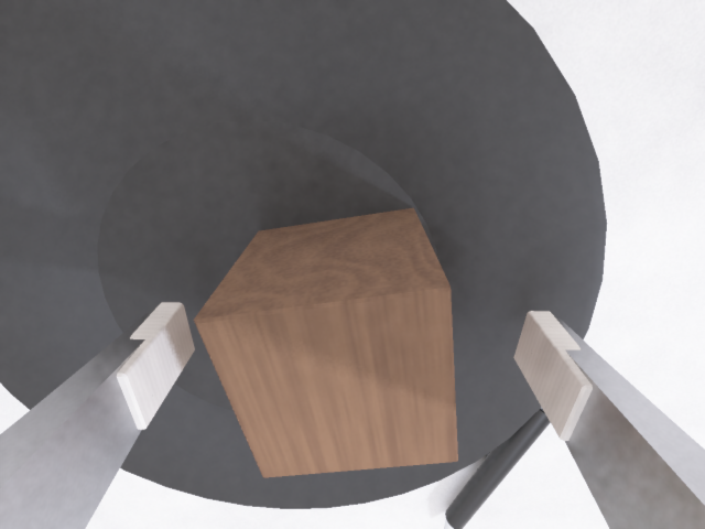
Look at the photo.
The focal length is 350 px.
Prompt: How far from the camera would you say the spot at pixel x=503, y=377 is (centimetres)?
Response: Approximately 11.8 centimetres.

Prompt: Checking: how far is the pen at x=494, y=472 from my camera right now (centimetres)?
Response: Estimated at 14.7 centimetres.

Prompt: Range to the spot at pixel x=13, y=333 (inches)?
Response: 4.5 inches.

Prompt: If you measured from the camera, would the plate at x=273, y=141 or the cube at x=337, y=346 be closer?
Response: The cube is closest.

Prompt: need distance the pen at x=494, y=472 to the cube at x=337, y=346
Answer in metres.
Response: approx 0.126 metres

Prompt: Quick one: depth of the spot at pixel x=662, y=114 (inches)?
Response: It's about 3.6 inches away.

